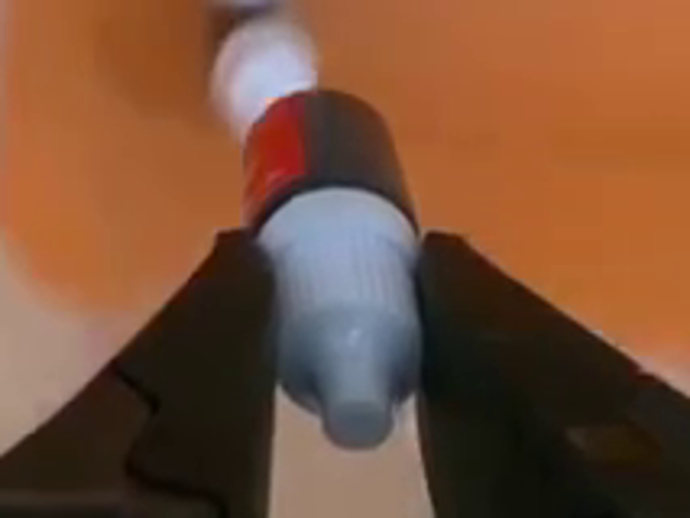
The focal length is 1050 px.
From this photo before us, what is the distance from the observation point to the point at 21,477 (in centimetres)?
6.2

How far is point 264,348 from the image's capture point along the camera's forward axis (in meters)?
0.090

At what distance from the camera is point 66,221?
0.725 ft

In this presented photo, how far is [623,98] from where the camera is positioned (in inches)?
8.97

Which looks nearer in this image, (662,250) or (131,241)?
(131,241)

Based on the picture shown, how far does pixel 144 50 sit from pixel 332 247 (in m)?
0.120

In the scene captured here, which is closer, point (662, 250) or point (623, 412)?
point (623, 412)

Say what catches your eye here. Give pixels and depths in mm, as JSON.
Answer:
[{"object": "red-banded bottle", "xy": [332, 254], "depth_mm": 100}]

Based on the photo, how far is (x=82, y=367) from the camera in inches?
9.37

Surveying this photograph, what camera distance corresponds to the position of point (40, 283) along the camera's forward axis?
22.7cm

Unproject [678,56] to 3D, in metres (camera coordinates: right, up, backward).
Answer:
(0.070, 0.043, -0.225)

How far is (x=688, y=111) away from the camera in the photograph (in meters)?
0.231

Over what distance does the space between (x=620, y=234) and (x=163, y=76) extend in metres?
0.108

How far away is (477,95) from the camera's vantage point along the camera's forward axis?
222 millimetres

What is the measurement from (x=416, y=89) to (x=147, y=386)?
154 mm

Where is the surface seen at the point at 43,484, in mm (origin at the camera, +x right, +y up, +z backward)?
(-18, -13, -61)

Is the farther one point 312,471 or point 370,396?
point 312,471
